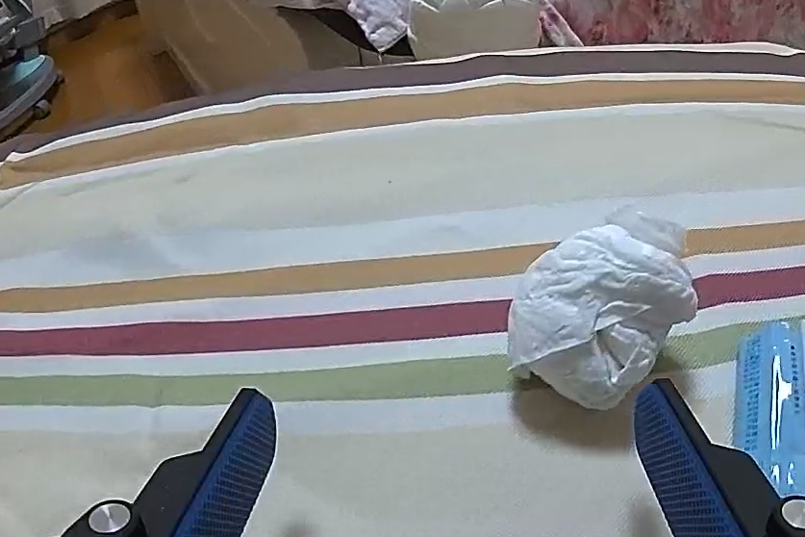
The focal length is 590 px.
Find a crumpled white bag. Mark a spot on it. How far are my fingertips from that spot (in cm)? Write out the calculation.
Where the fingertips would meet: at (452, 399), depth ≈ 13.1 cm
Crumpled white bag: at (600, 317), depth ≈ 13.1 cm
Ahead = object depth − fingertip depth = 13.1 − 13.1 = 0.0 cm
Right of the fingertips ≈ 3.4 cm
Down from the fingertips ≈ -1.9 cm
Straight-line distance = √(ahead² + right² + down²) = √(0.0² + 3.4² + (-1.9)²) = 3.9 cm
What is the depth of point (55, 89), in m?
1.76
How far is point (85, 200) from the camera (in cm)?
21.7
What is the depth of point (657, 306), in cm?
13.0
